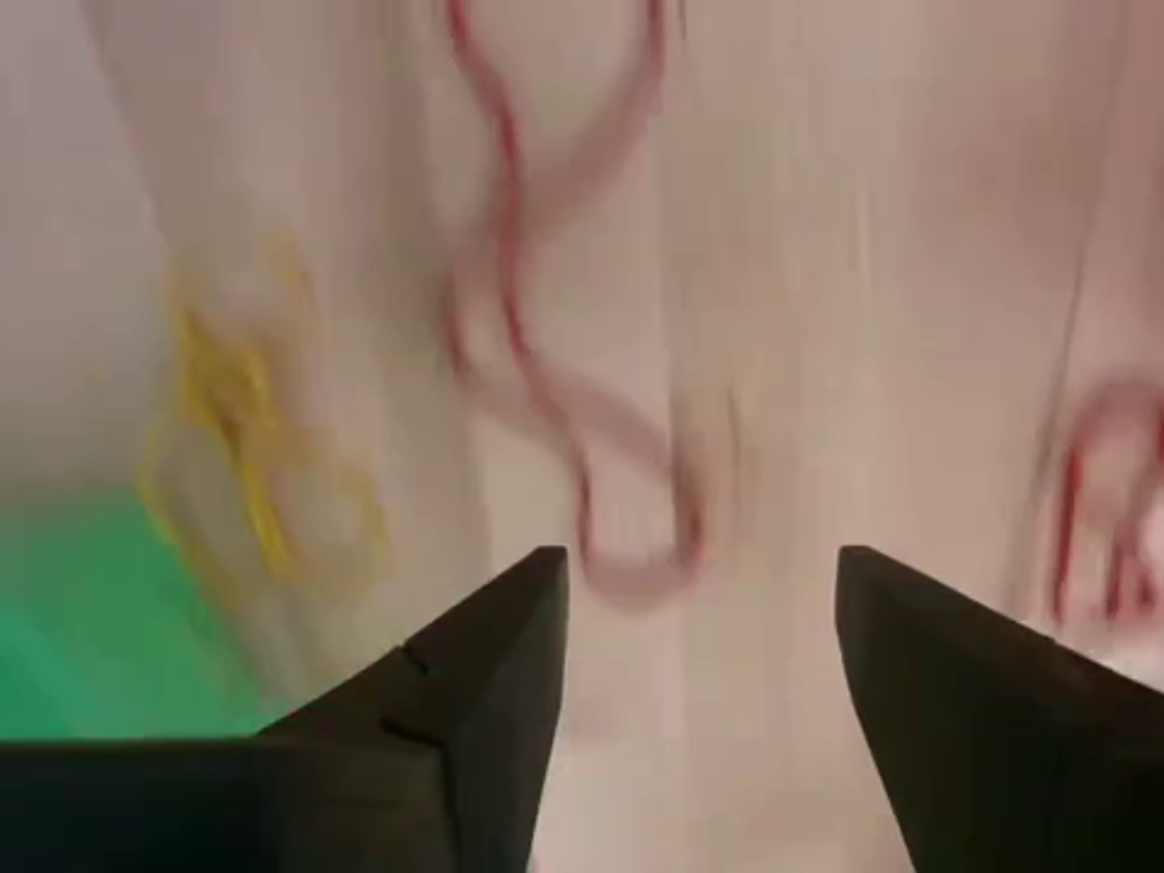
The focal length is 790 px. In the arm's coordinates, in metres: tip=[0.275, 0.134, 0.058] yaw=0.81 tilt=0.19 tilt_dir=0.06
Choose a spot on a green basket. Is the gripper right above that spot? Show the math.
Green basket: pixel (52, 638)
Where the gripper would land: (651, 380)
Gap right in the picture ≈ -0.134 m
Gap up in the picture ≈ -0.053 m
Picture right, in the arm's axes = (cos(yaw), sin(yaw)) = (cos(0.81), sin(0.81)) = (0.689, 0.724)
Picture up, in the arm's axes = (-sin(yaw), cos(yaw)) = (-0.724, 0.689)
Move = gap right × picture right + gap up × picture up = -0.134 × (0.689, 0.724) + (-0.053) × (-0.724, 0.689) = (-0.054, -0.134) m
Goal = tip + move = (0.275, 0.134) + (-0.054, -0.134) = (0.221, 0.000) m
Distance to move = √((-0.054)² + (-0.134)²) = 0.144 m
Lined up (within 0.02 m)? 0.144 ≥ 0.02, so no
